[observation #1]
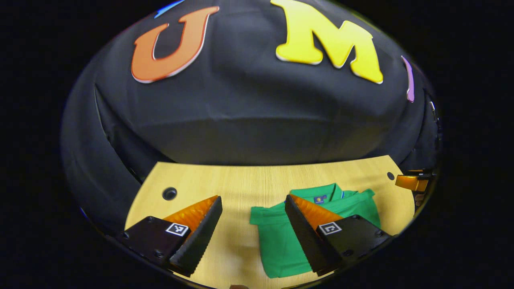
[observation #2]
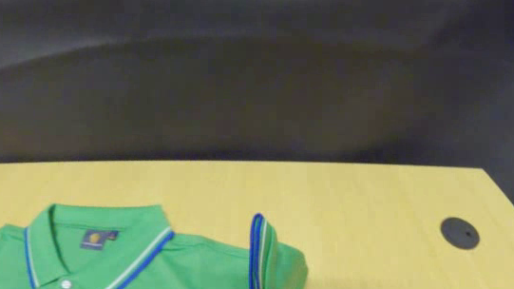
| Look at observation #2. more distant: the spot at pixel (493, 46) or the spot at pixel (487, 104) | The spot at pixel (487, 104) |
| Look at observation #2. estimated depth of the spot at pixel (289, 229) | 30.0 cm |
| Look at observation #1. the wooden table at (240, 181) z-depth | 36.8 cm |
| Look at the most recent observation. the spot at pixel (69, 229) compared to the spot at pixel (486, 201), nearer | The spot at pixel (69, 229) |
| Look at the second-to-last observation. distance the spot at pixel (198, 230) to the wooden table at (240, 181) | 30.2 cm |
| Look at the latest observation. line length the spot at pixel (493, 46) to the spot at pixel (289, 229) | 38.9 cm |
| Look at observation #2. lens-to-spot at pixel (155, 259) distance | 25.6 cm |
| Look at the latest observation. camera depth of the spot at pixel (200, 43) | 32.9 cm |
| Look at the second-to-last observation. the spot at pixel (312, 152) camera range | 36.7 cm |
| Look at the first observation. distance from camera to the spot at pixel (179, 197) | 30.4 cm |
